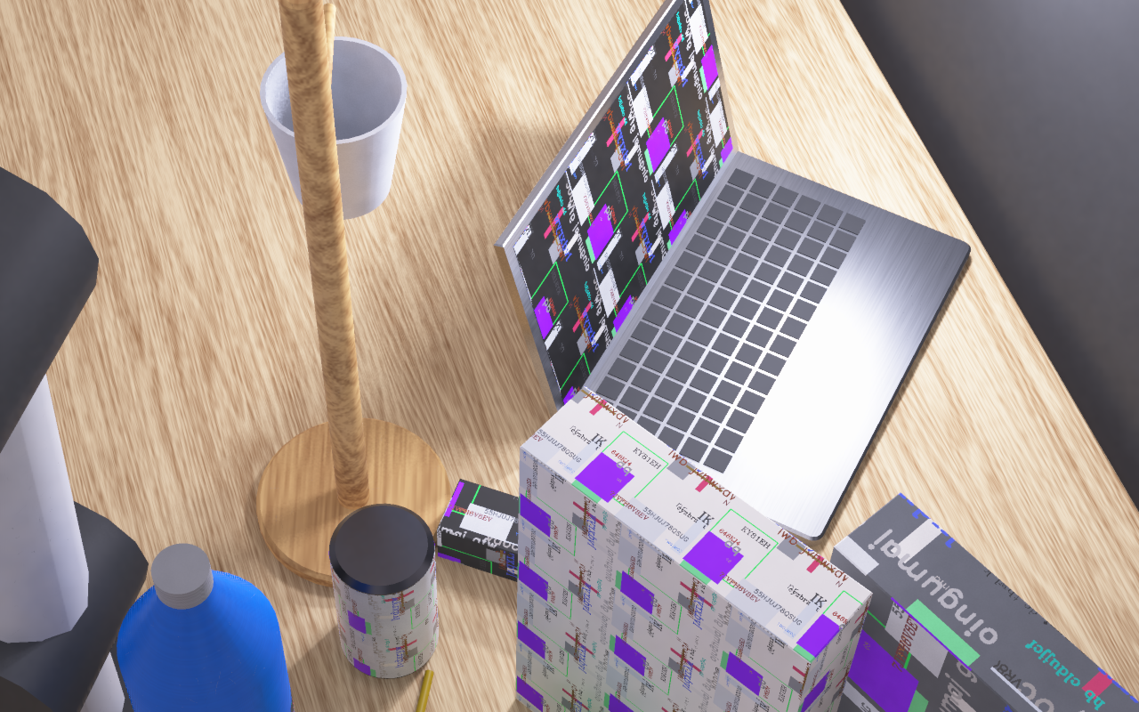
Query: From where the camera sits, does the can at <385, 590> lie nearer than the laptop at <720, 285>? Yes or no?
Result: Yes
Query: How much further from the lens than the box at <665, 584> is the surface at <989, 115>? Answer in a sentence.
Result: The offset in depth of the surface at <989, 115> relative to the box at <665, 584> is 1.6 feet.
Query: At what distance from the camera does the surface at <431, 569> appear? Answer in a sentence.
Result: The estimated depth of the surface at <431, 569> from the camera is 4.2 feet.
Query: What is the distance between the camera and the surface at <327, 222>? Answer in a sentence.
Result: From where the picture was taken, the surface at <327, 222> is about 3.8 feet away.
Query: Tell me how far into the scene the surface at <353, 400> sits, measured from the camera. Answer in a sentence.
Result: By my estimate, the surface at <353, 400> is 4.3 feet from the camera.
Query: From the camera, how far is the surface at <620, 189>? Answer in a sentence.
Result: Along the camera's viewing axis, the surface at <620, 189> is 4.8 feet out.
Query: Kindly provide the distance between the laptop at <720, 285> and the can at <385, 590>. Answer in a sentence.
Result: The distance of the laptop at <720, 285> from the can at <385, 590> is about 1.4 feet.
